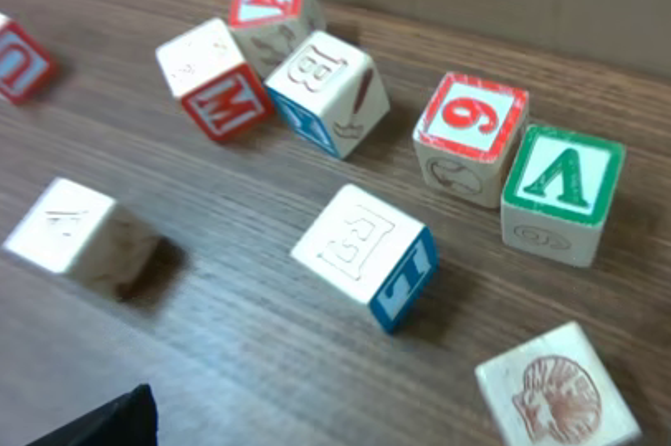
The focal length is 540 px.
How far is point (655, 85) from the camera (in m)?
0.206
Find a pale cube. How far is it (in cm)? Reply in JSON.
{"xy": [80, 235], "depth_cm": 18.2}
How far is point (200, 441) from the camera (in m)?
0.174
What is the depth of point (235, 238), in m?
0.206
